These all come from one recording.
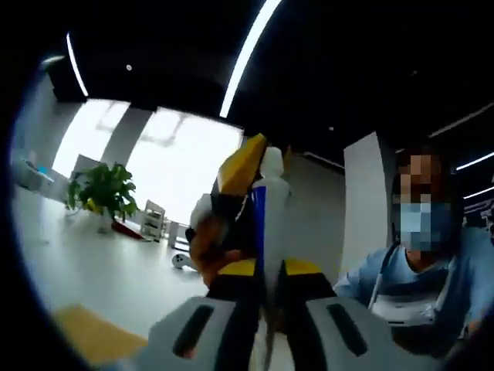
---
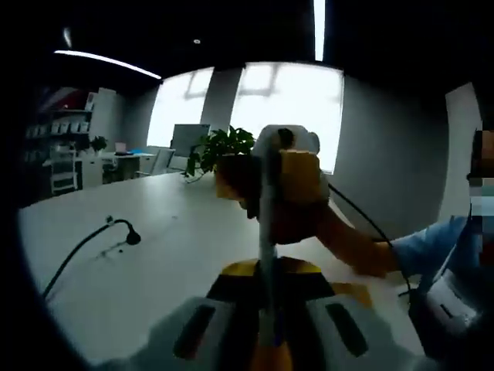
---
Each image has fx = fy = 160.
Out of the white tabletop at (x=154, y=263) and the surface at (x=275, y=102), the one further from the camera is the surface at (x=275, y=102).
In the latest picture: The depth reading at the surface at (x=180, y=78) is 2.74 metres.
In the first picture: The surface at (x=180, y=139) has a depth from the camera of 2.36 metres.
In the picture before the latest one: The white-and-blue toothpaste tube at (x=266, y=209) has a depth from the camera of 0.10 metres.
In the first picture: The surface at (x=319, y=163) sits 3.05 metres from the camera.
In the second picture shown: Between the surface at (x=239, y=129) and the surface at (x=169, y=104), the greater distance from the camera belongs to the surface at (x=169, y=104).
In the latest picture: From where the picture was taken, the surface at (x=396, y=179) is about 1.90 metres away.
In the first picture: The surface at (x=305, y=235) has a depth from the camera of 2.58 metres.
